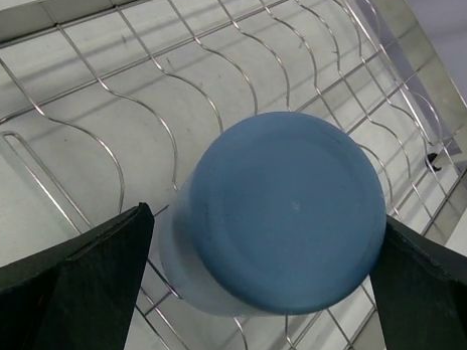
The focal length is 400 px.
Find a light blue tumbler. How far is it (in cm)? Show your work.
Location: (275, 223)
Edge pixels: (270, 113), (273, 313)
Size in the image = sqrt((273 - 270)^2 + (313 - 113)^2) = 200 px
Real size: about 5.4 cm
Depth = focal length * real size / size in the image = 400 * 5.4 / 200 = 10.8 cm
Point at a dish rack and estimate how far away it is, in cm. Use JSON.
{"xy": [103, 88], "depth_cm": 27.9}
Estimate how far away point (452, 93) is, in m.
0.424
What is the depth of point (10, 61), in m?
0.247
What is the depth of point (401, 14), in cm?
42.8
